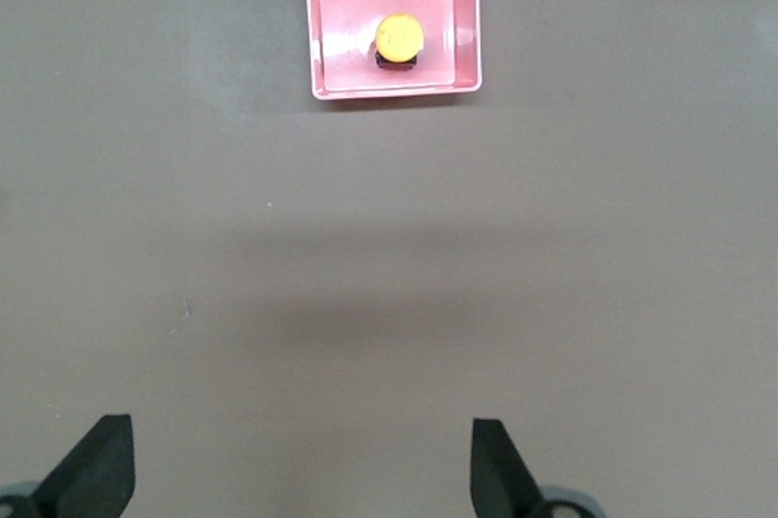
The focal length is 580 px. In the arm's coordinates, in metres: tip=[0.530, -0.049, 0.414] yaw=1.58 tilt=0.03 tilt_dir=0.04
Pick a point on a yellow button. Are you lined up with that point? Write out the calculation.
Yellow button: at (399, 36)
Going straight down, the gripper lands at: (330, 224)
Offset right in the picture ≈ 0.061 m
Offset up in the picture ≈ 0.165 m
Picture right, in the arm's axes = (cos(yaw), sin(yaw)) = (cos(1.58), sin(1.58)) = (-0.009, 1.000)
Picture up, in the arm's axes = (-sin(yaw), cos(yaw)) = (-1.000, -0.009)
Move = offset right * picture right + offset up * picture up = 0.061 * (-0.009, 1.000) + 0.165 * (-1.000, -0.009) = (-0.166, 0.060) m
Target = tip + move = (0.530, -0.049) + (-0.166, 0.060) = (0.364, 0.011) m
Distance to move = sqrt((-0.166)^2 + 0.060^2) = 0.177 m
Lined up (within 0.02 m)? 0.177 >= 0.02, so no
